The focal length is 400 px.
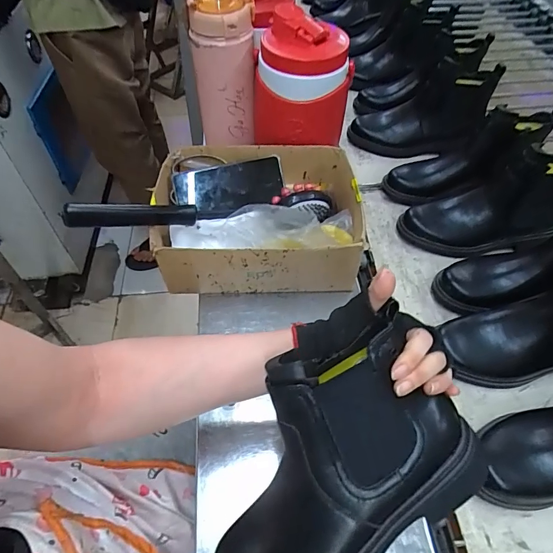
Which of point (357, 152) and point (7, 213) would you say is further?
point (7, 213)

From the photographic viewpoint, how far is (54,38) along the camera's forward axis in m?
0.894

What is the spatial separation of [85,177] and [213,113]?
32.93 inches

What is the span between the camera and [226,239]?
52.9 cm

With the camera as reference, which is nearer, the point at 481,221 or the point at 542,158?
the point at 542,158

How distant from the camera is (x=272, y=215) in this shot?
0.499 metres

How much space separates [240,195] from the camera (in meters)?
0.583

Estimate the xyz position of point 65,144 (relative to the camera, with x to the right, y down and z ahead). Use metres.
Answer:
(-0.643, -0.403, 1.183)

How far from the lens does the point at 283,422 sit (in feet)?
1.055

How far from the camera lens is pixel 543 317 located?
48.9 cm

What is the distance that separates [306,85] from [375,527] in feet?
1.695

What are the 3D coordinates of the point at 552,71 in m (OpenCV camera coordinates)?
(0.710, -0.529, 1.010)

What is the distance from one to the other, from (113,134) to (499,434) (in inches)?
45.16

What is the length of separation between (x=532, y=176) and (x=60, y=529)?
2.222 ft

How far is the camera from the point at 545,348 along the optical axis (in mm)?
491

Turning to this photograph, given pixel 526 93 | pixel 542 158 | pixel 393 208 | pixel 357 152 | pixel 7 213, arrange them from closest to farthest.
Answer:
pixel 542 158, pixel 393 208, pixel 357 152, pixel 526 93, pixel 7 213

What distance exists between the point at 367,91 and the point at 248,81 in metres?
0.361

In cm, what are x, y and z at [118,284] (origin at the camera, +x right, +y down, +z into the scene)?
(-57.6, 2.6, 143.7)

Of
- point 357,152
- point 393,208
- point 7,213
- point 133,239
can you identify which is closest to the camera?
point 393,208

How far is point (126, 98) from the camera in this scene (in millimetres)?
1020

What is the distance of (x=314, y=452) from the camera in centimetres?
31.8

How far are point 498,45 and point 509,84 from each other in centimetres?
21.3
